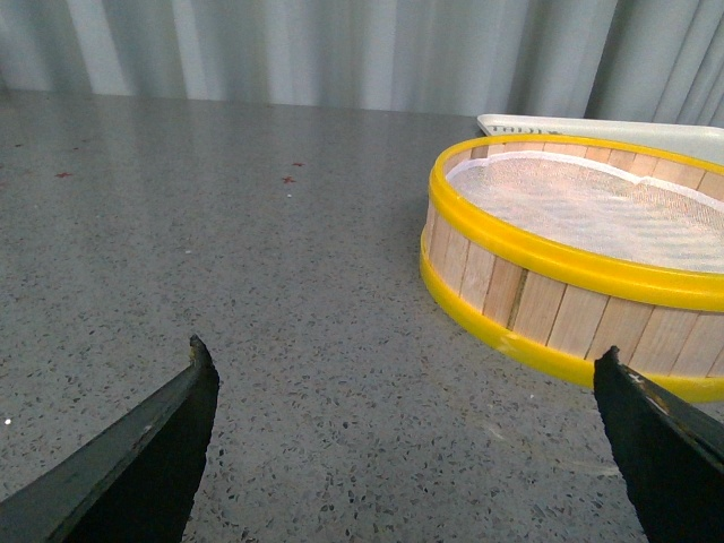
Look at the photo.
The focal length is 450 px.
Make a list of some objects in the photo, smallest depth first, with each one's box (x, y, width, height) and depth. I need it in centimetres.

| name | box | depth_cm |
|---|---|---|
| round wooden yellow-rimmed container | [421, 135, 303, 267] | 21.0 |
| white plastic tray | [477, 114, 247, 50] | 63.5 |
| white curtain | [0, 0, 724, 127] | 65.6 |

